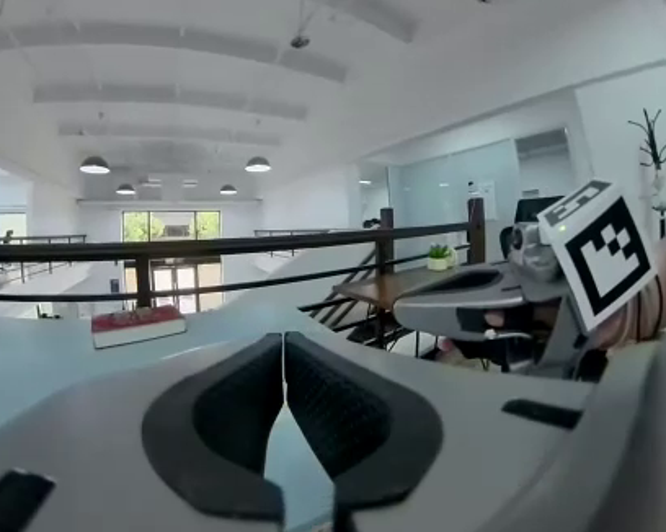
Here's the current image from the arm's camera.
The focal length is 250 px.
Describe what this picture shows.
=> A gripper's jaws are in front of a pale blue surface, with a dark railing, a second gripper-like device carrying a black-and-white marker, and a bright white room with hanging lamps beyond.
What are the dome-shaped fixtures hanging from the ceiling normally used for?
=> Lighting the room
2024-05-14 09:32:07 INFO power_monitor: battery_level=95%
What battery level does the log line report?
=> The log line reports a battery level of 95%.
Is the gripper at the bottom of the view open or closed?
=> Closed, tips touching or nearly so
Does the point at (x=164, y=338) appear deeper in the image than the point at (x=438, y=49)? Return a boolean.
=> False
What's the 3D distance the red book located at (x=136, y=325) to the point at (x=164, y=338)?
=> 0.09 m
